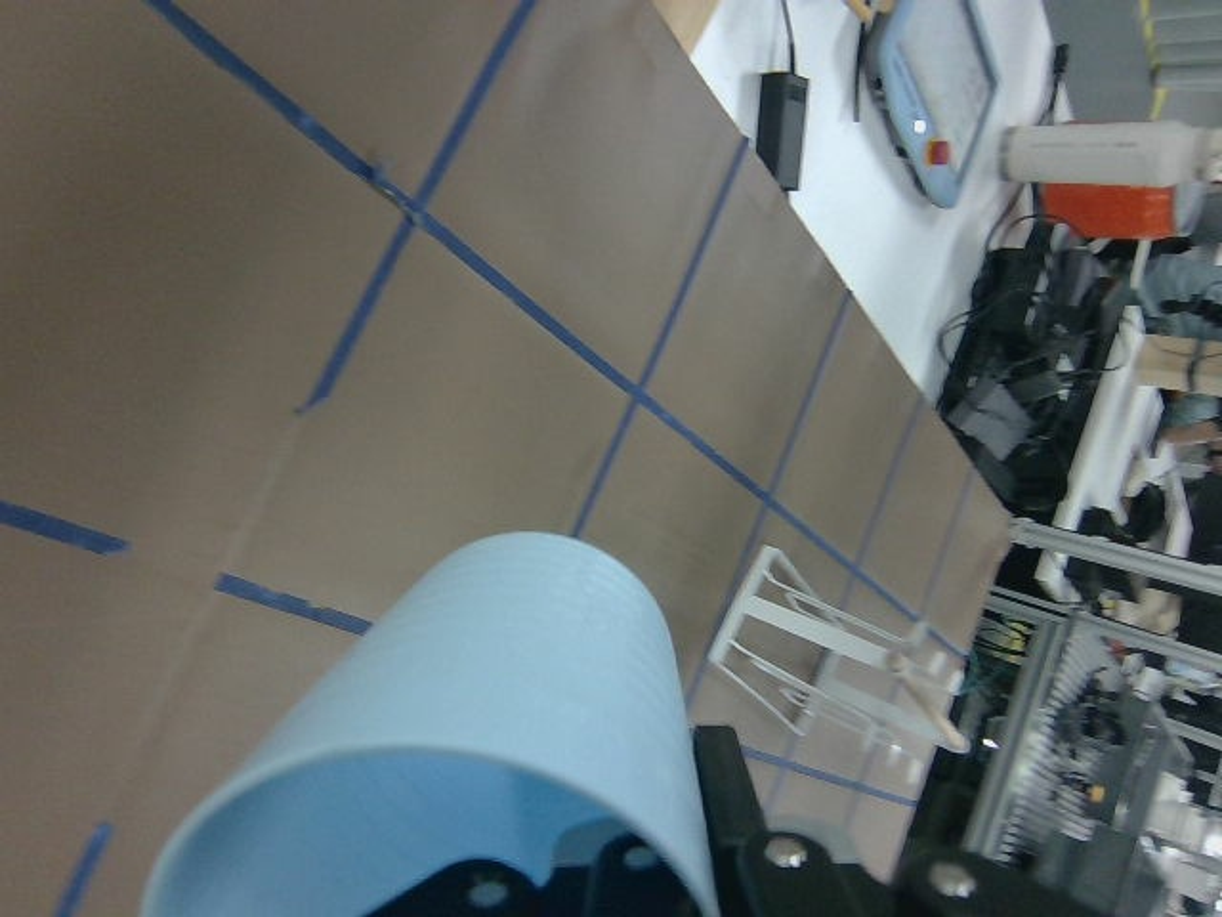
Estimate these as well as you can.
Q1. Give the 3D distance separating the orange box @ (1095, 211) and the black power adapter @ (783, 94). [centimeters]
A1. approximately 77.8 centimeters

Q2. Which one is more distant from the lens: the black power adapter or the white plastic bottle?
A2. the white plastic bottle

